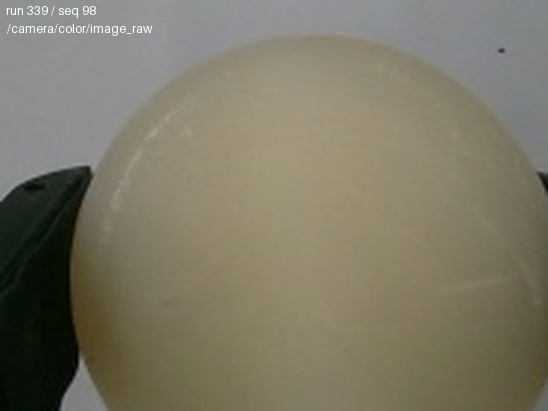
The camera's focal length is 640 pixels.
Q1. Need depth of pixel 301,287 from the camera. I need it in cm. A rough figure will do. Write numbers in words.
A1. Seven centimetres.

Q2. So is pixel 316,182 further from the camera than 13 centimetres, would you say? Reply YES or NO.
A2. NO.

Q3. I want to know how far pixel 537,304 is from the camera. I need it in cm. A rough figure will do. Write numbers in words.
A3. Eight centimetres.

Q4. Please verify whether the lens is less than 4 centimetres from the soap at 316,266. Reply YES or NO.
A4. NO.

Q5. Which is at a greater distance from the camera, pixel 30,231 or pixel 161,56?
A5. Pixel 161,56.

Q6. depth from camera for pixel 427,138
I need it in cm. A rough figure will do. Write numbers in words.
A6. Seven centimetres.

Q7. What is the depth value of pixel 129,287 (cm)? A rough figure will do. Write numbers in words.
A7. Seven centimetres.

